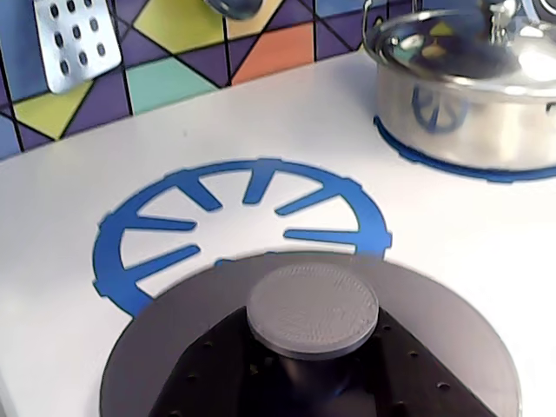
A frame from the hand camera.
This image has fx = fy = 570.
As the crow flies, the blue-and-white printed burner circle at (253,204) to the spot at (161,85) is 5 inches.
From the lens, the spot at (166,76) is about 12 inches away.
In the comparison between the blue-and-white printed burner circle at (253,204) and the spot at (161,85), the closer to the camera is the blue-and-white printed burner circle at (253,204).
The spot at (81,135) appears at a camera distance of 11 inches.
